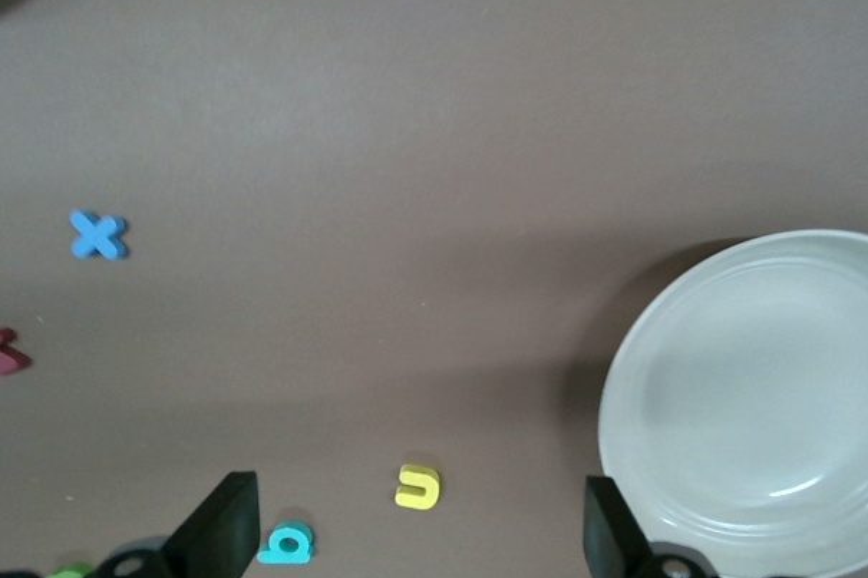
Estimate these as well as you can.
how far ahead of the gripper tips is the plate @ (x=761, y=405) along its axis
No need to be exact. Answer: The plate @ (x=761, y=405) is 14 centimetres ahead.
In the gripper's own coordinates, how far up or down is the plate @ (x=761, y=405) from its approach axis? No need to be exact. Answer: Move 2 centimetres down.
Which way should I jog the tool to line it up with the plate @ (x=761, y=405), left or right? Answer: Confirmed: right.
